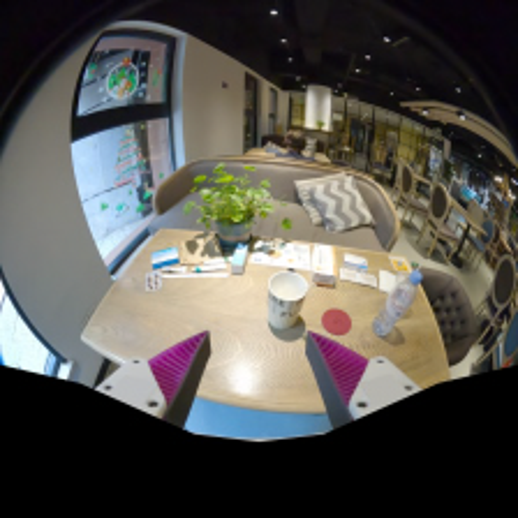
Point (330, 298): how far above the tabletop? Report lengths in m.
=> About 0.000 m
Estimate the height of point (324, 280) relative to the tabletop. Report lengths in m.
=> About 0.028 m
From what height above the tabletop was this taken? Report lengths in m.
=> About 0.456 m
